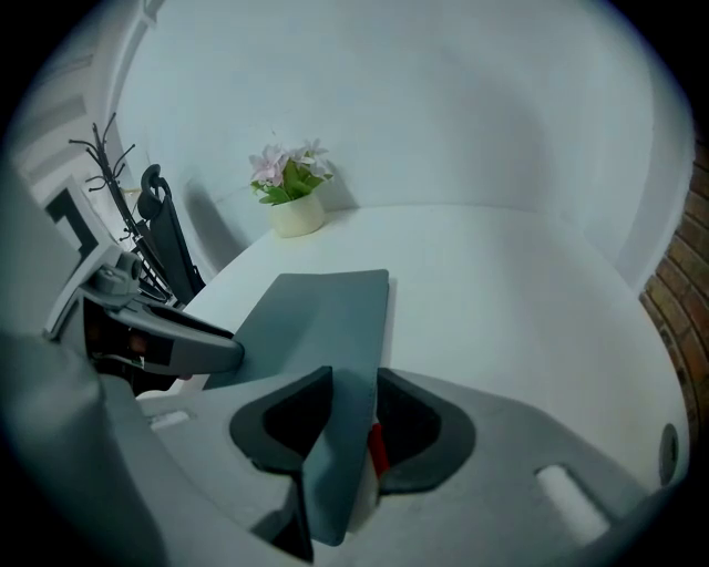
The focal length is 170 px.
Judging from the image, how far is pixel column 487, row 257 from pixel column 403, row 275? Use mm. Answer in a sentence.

The distance is about 129 millimeters.

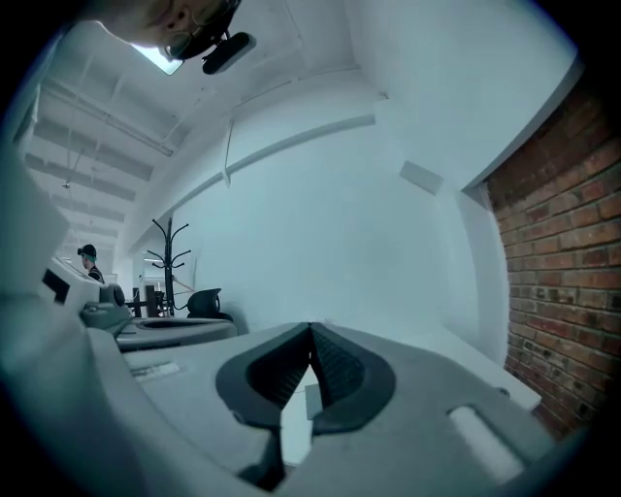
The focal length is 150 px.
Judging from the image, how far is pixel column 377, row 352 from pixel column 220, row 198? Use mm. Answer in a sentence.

The distance is about 1537 millimeters.

